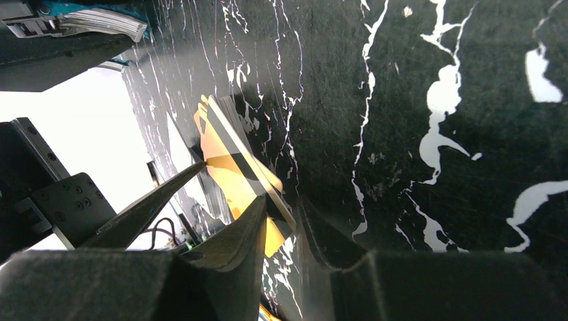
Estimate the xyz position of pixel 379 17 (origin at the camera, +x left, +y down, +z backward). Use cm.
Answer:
(-2.7, -4.1, -8.1)

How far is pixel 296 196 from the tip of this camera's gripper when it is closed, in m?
0.01

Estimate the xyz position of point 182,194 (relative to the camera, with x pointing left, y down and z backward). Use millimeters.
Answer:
(177, 54, -503)

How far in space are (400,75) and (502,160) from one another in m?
0.03

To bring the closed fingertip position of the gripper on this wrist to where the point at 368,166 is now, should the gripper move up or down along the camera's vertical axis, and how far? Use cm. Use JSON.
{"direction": "up", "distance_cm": 1.8}

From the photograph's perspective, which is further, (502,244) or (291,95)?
(291,95)

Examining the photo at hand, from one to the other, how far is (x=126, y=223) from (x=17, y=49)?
4.14 inches

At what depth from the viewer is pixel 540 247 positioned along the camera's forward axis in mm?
68

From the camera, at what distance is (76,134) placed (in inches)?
24.96

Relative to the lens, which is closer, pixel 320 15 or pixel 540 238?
pixel 540 238

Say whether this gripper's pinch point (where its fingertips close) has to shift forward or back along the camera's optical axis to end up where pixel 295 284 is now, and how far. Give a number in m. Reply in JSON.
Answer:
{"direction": "forward", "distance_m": 0.060}

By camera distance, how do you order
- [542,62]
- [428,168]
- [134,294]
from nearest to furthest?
[134,294]
[542,62]
[428,168]

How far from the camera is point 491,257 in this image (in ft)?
0.11

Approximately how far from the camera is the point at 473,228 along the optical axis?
0.08 meters

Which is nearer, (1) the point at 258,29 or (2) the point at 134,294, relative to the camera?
(2) the point at 134,294

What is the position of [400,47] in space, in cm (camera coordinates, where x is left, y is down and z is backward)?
(-3.2, -3.2, -7.8)

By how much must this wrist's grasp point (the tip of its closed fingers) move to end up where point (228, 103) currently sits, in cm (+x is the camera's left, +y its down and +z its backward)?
(3.4, -5.8, -3.8)

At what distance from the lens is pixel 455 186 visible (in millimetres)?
80

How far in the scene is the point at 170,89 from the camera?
307 mm

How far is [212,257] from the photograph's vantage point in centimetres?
7.1

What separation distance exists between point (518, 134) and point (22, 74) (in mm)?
218

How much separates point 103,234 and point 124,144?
630mm

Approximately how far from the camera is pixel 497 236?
75 millimetres

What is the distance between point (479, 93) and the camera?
67 mm

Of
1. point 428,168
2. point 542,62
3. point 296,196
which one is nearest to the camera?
point 542,62

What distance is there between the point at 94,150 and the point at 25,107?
5.97 inches
